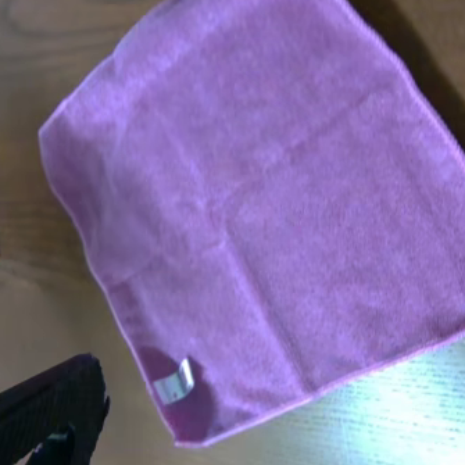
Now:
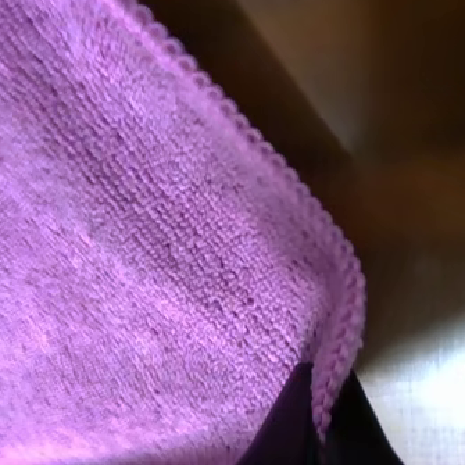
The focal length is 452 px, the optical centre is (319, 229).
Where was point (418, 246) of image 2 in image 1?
out of view
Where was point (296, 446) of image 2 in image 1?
on the gripper
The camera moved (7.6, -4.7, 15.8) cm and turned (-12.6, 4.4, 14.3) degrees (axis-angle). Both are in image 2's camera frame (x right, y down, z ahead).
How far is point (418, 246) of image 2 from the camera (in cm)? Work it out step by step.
Match in image 1: out of view, so can't triangulate
Estimated depth ≈ 8.0 cm
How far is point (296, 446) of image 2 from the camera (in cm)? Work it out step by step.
Match in image 1: it moves with the camera, so can't triangulate
Estimated depth ≈ 6.0 cm
